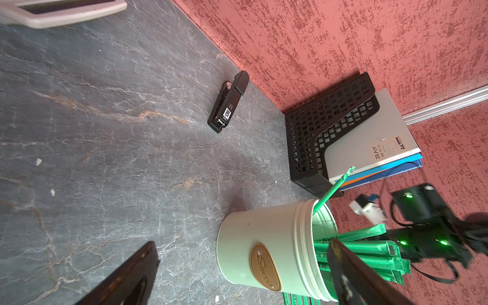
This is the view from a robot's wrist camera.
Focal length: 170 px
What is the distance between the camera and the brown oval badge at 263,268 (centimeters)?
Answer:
Approx. 21.4 centimeters.
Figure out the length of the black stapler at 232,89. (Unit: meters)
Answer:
Approx. 0.144 meters.
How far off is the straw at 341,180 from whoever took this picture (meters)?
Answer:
Approx. 0.214 meters.
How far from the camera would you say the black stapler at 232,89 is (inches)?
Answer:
Approx. 14.0 inches.
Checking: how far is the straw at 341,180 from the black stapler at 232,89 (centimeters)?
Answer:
Approx. 25.4 centimeters.
